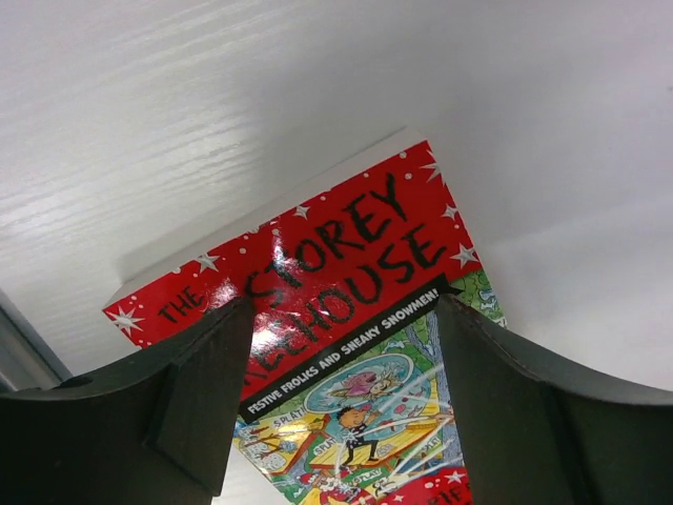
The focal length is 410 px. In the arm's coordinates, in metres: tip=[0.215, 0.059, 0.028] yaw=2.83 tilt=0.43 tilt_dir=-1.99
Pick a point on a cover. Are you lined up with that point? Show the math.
Cover: at (347, 263)
Spot straight below the gripper: (344, 306)
Error right in the picture ≈ 0.001 m
Error up in the picture ≈ 0.018 m
Picture right, in the arm's axes = (cos(yaw), sin(yaw)) = (cos(2.83), sin(2.83)) = (-0.952, 0.307)
Picture up, in the arm's axes = (-sin(yaw), cos(yaw)) = (-0.307, -0.952)
Move = error right × picture right + error up × picture up = 0.001 × (-0.952, 0.307) + 0.018 × (-0.307, -0.952) = (-0.006, -0.017) m
New position = tip + move = (0.215, 0.059) + (-0.006, -0.017) = (0.209, 0.042) m
Length of the move = √((-0.006)² + (-0.017)²) = 0.018 m
Lined up (within 0.02 m)? 0.018 < 0.02, so yes
